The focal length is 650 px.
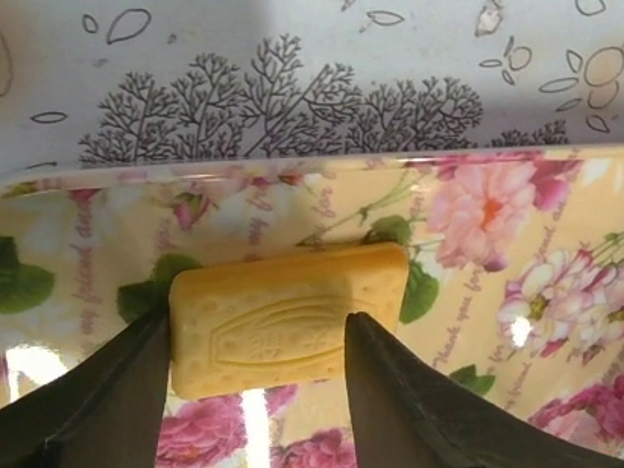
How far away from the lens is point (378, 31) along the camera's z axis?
129mm

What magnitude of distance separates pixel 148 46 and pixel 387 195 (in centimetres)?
6.3

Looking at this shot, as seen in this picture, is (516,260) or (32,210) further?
(516,260)

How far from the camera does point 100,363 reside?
10.4cm

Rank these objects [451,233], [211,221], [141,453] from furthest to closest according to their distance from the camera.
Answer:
[451,233] > [211,221] > [141,453]

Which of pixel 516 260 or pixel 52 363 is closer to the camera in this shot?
pixel 52 363

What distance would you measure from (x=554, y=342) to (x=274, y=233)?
0.110 meters

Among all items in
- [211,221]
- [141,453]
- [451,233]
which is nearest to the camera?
[141,453]

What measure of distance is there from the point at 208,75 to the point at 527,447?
0.084 metres

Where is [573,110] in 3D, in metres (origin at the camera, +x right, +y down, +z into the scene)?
(0.061, -0.029, 0.159)

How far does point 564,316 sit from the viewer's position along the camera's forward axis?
0.201 metres

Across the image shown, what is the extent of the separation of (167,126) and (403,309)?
3.20 inches

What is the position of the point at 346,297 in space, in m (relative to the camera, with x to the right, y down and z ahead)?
(0.008, 0.014, 0.151)

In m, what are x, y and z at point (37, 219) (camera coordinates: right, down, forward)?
(-0.053, -0.003, 0.122)

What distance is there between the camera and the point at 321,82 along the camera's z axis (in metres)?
0.131

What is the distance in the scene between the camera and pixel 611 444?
243 mm

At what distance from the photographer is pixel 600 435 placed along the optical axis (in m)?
0.245

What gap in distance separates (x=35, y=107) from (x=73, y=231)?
0.086 ft

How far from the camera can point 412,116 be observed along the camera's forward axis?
0.143 metres

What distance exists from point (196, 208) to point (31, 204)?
0.106 ft

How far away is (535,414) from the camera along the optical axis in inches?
9.07

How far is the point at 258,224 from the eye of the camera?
0.141 m
